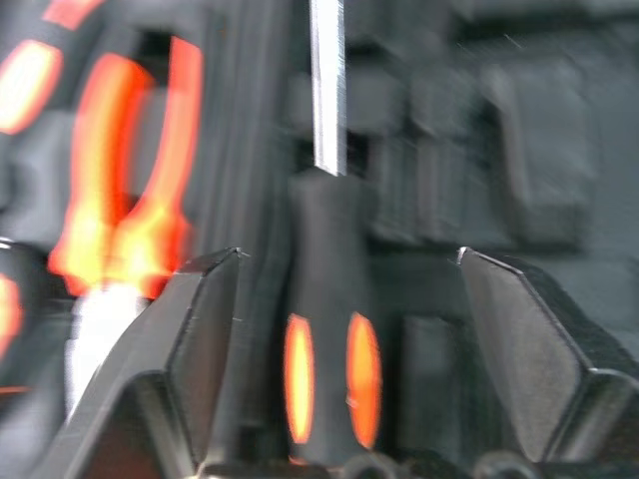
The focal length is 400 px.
How far back from the lens is the surface at (453,450)? Report lengths in inches.
Answer: 3.7 inches
How far back from the lens is the surface at (599,84)? Report lengths in inches.
Answer: 4.5 inches
How far back from the lens is the surface at (200,205)? Report lengths in inches.
Answer: 4.5 inches
How far back from the lens is the surface at (624,152)? Report lengths in inches.
Answer: 4.3 inches
How far back from the lens is the surface at (480,326)? Report lengths in inches.
Answer: 3.8 inches
How far back from the lens is the surface at (312,179)? Report lengths in inches.
Answer: 4.5 inches
Camera-to-surface at (459,334) range? Report lengths in inches.
Answer: 4.0 inches
